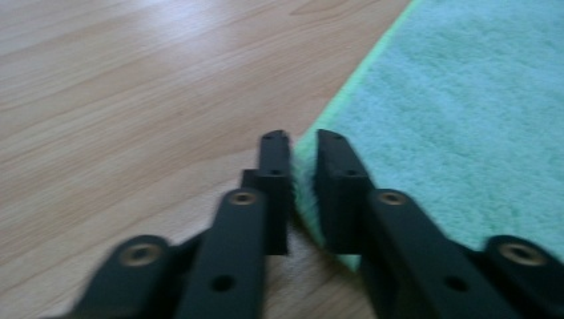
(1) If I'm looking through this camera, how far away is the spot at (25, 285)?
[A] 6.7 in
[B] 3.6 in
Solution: [B] 3.6 in
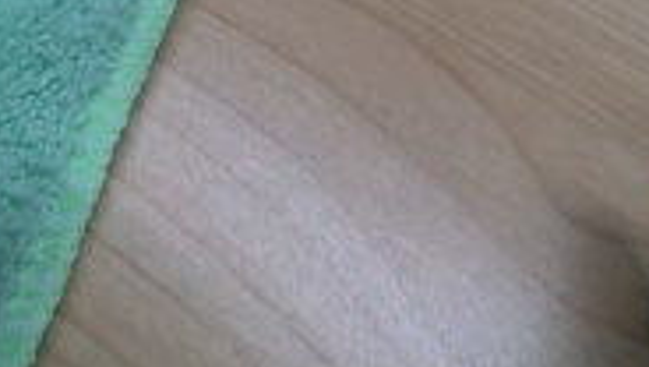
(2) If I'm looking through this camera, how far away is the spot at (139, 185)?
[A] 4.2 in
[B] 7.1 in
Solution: [A] 4.2 in
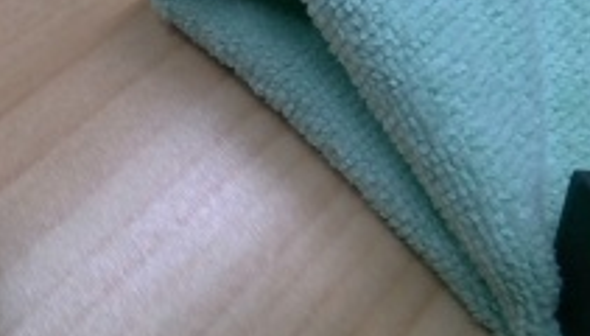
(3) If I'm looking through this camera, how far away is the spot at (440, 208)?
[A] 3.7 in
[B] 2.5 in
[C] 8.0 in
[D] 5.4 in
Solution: [A] 3.7 in
